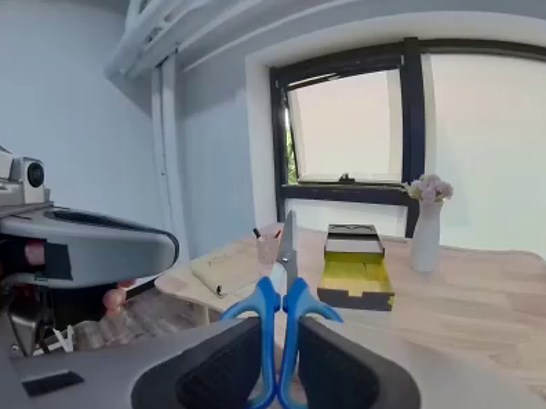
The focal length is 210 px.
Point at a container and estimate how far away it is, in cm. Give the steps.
Location: (355, 266)
Edge pixels: (323, 267), (385, 267)
Span in the image = 385 - 323 = 62 px
Physical span ~ 21.2 cm
Depth = focal length * physical span / span in the image = 210 * 21.2 / 62 = 71.8 cm
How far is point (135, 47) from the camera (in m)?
1.082
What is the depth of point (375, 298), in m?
0.463
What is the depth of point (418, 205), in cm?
104.3
